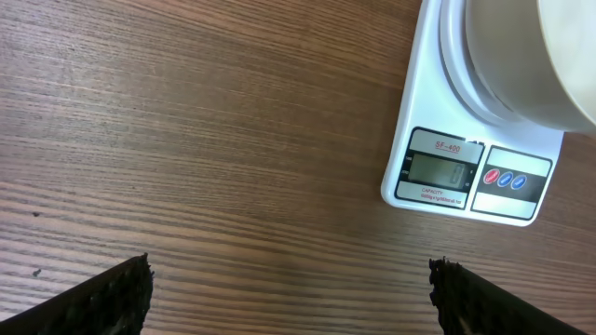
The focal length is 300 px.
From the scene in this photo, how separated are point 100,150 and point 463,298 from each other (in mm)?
208

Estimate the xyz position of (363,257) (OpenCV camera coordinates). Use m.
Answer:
(0.052, 0.072, 0.243)

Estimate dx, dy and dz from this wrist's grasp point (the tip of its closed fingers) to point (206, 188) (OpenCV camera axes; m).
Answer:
(-0.063, -0.020, 0.113)

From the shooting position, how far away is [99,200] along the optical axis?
0.19 meters

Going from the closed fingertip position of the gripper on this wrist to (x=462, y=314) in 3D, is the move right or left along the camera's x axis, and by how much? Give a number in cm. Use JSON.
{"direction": "right", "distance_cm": 4.7}

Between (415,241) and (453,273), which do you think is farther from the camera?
(415,241)

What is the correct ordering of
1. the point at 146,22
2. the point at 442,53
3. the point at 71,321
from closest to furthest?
the point at 71,321, the point at 146,22, the point at 442,53

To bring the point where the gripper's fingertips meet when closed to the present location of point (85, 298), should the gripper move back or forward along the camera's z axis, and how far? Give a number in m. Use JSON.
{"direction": "back", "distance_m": 0.029}

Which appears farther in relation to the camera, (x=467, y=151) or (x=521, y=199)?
(x=521, y=199)

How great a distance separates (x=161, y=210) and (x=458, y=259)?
0.25 metres

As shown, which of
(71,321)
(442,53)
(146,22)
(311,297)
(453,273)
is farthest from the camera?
(311,297)

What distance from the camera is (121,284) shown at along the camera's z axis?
0.08 metres

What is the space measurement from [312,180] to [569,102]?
15.2 centimetres

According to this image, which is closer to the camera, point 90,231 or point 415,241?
point 90,231

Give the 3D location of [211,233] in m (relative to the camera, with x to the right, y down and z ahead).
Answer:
(-0.061, 0.045, 0.212)

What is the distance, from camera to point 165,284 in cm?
20.8

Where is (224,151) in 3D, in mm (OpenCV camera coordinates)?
(-51, -12, 209)

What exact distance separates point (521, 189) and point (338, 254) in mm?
165

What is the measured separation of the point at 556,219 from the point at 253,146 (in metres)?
0.30

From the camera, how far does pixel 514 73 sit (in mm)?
164

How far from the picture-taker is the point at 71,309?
0.206 ft

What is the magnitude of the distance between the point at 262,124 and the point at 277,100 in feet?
0.07

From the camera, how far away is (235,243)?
217mm

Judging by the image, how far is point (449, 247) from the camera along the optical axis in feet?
0.86

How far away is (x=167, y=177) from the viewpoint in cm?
20.2

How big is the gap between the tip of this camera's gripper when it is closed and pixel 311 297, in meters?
0.16

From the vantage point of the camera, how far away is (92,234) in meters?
0.19
